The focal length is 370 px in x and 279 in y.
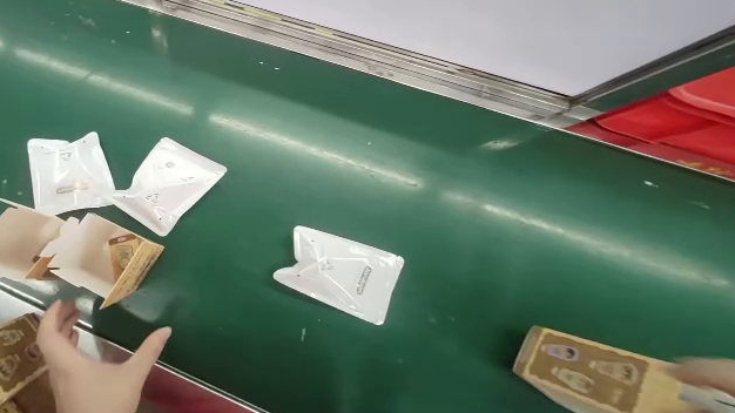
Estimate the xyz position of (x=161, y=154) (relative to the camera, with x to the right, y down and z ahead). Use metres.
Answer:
(-0.253, -0.075, 0.432)

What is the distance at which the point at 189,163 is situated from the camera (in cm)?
44.8

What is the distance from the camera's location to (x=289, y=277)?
487mm

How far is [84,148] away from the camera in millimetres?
409

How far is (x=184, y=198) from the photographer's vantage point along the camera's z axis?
455mm

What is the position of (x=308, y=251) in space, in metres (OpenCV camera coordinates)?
(-0.070, 0.073, 0.492)

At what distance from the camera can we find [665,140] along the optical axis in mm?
842

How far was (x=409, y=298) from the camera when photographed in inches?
22.26

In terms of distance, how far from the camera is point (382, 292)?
54.7 centimetres

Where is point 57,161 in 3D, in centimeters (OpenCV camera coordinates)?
(-39.1, -5.8, 39.0)

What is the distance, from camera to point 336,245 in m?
0.511

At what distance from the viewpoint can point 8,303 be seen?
367 mm
